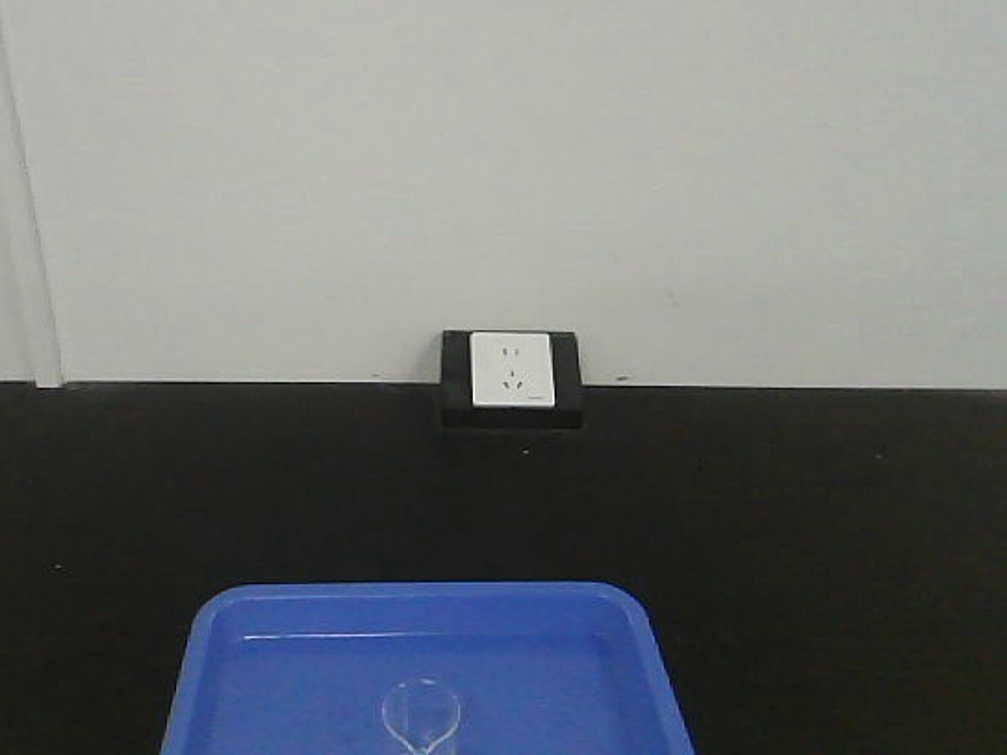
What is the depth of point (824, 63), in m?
0.881
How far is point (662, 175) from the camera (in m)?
0.923
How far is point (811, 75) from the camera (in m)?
0.886
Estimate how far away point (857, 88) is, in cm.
88.7
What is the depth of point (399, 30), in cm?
86.6
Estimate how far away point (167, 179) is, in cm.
92.8
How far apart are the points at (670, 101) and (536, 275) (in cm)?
22.0
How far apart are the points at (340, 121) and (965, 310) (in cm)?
69.3
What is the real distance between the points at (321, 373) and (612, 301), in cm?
33.0
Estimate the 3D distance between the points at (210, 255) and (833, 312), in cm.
67.4
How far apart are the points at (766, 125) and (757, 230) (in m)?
0.111
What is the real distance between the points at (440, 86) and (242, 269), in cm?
28.4
